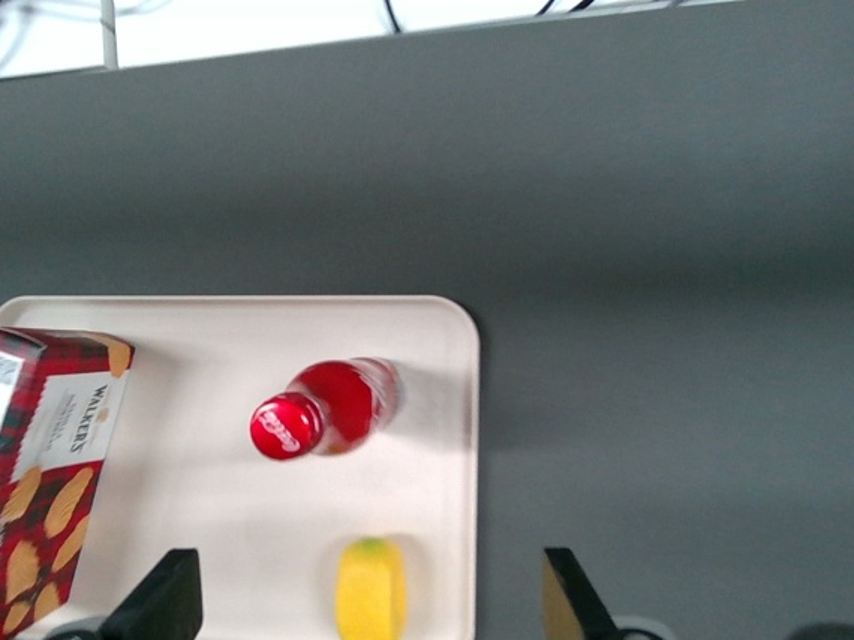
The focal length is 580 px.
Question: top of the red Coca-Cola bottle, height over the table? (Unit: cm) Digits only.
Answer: 17.7

